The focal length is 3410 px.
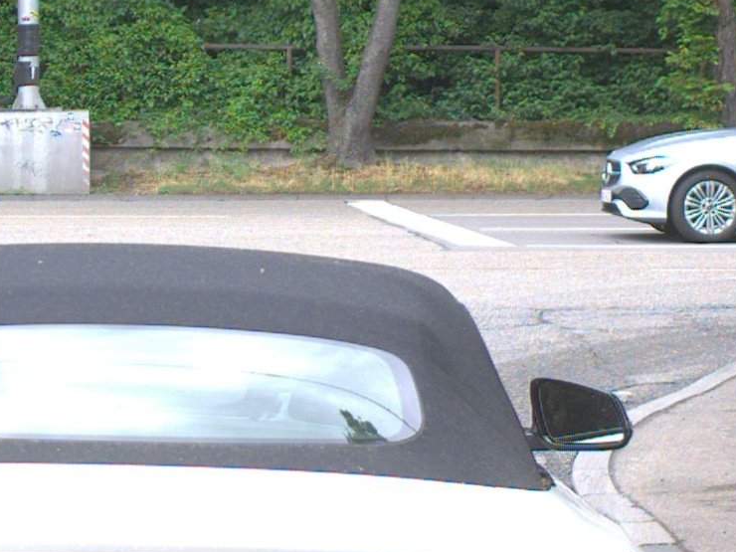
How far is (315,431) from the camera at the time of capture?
15.6ft

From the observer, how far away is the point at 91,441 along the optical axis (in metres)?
4.80

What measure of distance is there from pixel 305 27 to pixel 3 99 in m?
3.80

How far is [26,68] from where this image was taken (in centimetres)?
4087

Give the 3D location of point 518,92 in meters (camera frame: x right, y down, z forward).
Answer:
(1.82, -2.21, 41.44)

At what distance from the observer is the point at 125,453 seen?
5391 mm

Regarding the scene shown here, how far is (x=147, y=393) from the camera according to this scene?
4900mm

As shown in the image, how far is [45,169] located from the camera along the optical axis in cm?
3898

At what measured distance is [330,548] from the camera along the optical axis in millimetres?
4983

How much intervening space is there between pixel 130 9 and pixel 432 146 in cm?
398

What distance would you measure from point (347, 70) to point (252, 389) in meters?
35.1

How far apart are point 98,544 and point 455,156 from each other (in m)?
36.0

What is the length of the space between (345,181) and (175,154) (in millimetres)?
2407

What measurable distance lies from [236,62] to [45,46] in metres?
2.32

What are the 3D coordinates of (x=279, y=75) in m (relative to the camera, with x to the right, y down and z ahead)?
(-1.07, -2.42, 41.20)

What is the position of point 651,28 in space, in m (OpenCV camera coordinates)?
(3.43, -2.98, 41.44)

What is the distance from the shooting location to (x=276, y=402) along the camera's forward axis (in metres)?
5.34

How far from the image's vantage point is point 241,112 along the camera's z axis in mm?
40963
